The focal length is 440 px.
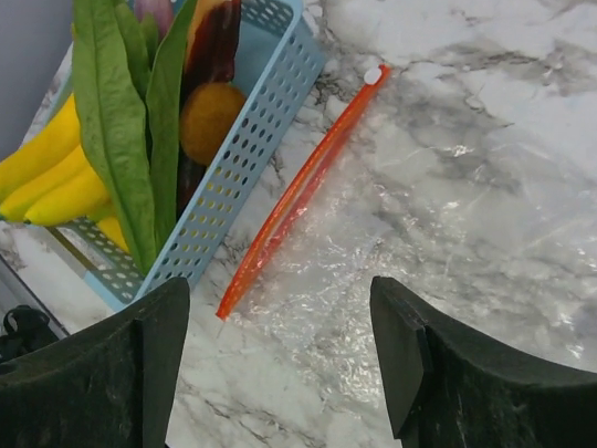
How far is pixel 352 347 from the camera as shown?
1.203 ft

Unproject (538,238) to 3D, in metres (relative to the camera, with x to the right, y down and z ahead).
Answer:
(0.178, 0.011, 0.320)

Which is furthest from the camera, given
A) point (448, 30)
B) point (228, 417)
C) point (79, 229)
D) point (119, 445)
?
point (79, 229)

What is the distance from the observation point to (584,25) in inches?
12.77

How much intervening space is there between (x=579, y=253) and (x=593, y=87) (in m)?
0.123

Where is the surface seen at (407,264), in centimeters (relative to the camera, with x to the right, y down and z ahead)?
(8.9, 3.4, 35.6)

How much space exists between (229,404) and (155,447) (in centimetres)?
31.9

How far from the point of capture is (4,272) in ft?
1.832

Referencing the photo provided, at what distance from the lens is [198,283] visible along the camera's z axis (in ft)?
1.428

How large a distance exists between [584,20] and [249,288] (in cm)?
34.7

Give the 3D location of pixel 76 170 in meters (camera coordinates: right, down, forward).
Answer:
(-0.201, -0.048, 0.393)

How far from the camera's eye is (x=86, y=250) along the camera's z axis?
1.365 ft

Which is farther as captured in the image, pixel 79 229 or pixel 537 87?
pixel 79 229

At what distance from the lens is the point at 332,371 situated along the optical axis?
1.217 ft

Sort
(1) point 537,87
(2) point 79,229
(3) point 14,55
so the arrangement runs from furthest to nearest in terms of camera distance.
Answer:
(3) point 14,55, (2) point 79,229, (1) point 537,87

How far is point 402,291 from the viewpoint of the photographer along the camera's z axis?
0.406 ft

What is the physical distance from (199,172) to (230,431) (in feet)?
0.793

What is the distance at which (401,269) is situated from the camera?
35.8cm

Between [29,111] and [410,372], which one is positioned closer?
[410,372]

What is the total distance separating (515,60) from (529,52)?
0.035ft

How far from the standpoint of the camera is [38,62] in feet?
1.872

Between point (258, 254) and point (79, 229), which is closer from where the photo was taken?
point (258, 254)

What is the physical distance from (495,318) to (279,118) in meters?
0.241
